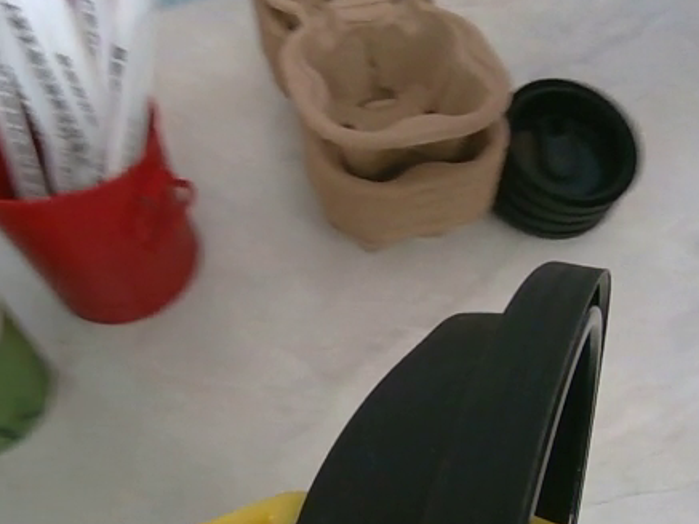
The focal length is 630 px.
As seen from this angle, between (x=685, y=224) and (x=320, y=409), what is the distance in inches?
10.66

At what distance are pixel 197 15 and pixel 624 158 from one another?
0.348 m

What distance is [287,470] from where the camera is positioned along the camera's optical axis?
327 mm

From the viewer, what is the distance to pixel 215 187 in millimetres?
425

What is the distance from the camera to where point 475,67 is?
0.320 m

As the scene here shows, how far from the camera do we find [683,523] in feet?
1.016

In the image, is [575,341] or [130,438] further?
[130,438]

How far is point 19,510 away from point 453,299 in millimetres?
259

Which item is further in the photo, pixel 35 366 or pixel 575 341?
pixel 35 366

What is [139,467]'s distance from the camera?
328 millimetres

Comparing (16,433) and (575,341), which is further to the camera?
(16,433)

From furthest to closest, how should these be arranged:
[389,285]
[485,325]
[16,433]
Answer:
[389,285]
[16,433]
[485,325]

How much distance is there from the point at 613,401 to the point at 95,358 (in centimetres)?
29.5

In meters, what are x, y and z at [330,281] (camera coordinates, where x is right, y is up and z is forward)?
(-0.011, -0.013, 0.386)

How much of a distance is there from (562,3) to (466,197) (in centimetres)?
28.9

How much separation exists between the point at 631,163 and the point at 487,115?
0.418 ft

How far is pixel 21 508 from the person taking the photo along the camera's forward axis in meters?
0.317

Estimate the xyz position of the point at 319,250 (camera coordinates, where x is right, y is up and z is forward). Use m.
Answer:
(-0.019, 0.007, 0.399)

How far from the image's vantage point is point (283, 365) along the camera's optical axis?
0.358m

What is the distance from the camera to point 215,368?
1.171 feet

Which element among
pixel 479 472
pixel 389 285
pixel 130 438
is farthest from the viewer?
pixel 389 285

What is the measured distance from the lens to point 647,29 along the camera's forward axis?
0.511m

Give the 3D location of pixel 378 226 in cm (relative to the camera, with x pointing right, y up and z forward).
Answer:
(1.6, 1.9, 33.4)
